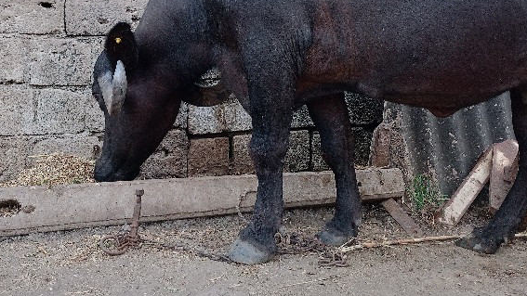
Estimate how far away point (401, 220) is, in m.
4.160
